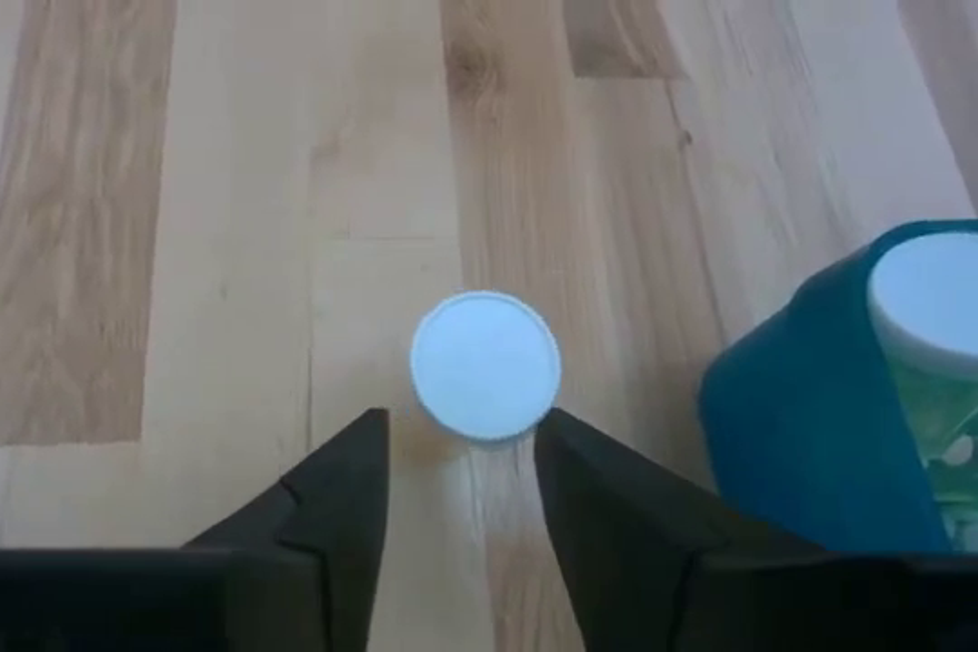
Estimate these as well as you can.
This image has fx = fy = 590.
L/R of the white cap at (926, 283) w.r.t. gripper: right
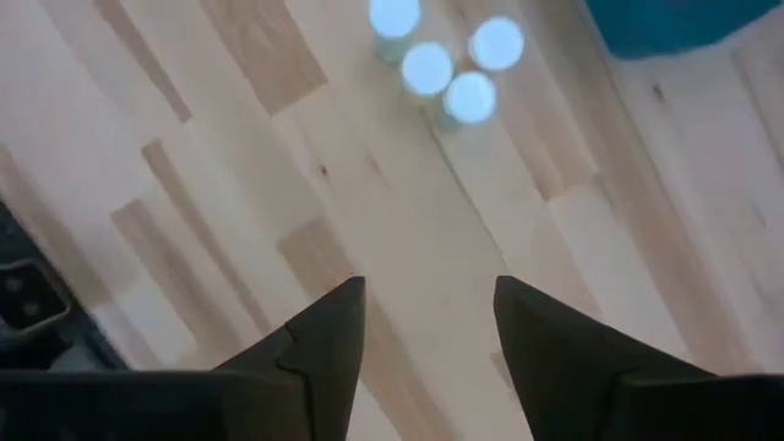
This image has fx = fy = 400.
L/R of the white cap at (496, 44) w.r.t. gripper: right
